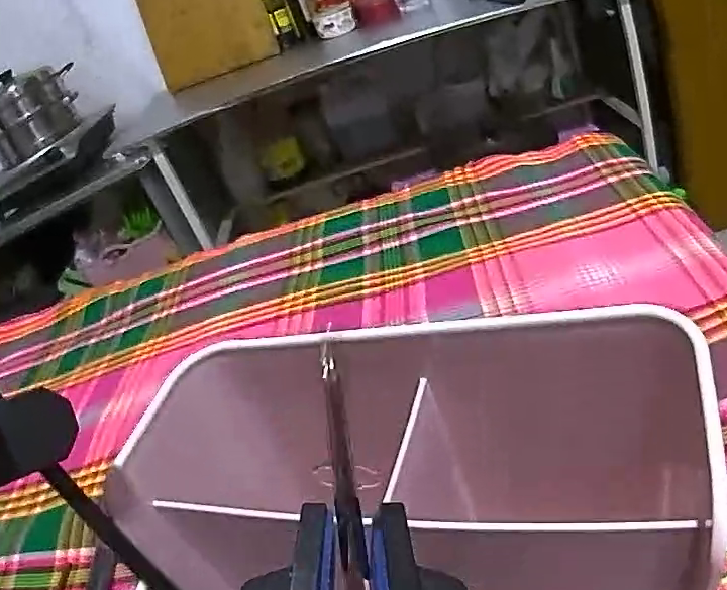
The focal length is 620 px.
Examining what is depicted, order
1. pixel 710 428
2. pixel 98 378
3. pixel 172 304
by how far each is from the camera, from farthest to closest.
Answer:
pixel 172 304 → pixel 98 378 → pixel 710 428

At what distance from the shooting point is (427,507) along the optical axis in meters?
0.155

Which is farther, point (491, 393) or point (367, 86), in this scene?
point (367, 86)

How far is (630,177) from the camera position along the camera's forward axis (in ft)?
1.498

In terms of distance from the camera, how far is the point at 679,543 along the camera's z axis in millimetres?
108

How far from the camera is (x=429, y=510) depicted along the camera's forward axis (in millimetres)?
156

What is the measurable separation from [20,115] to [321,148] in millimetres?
745

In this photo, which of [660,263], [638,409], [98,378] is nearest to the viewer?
[638,409]

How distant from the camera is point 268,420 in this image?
0.633 ft

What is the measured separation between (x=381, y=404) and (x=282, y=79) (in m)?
1.078

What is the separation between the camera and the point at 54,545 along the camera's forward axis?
0.331 meters

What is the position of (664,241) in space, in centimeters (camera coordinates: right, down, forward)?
(19.3, -3.9, 36.7)

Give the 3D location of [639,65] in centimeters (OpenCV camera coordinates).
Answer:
(57.1, -49.2, 114.7)

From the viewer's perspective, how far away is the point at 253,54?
4.730 ft

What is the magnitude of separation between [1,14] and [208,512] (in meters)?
1.760

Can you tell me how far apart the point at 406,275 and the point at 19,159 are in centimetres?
122.1

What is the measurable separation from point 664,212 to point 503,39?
111.4cm

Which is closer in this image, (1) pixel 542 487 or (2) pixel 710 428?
(2) pixel 710 428

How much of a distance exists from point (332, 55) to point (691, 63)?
806 millimetres

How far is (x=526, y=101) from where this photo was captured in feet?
4.737

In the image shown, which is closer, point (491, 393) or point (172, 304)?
point (491, 393)

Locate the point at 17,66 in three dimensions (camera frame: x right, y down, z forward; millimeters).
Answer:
(-945, -667, 1460)

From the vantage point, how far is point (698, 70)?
1224 millimetres
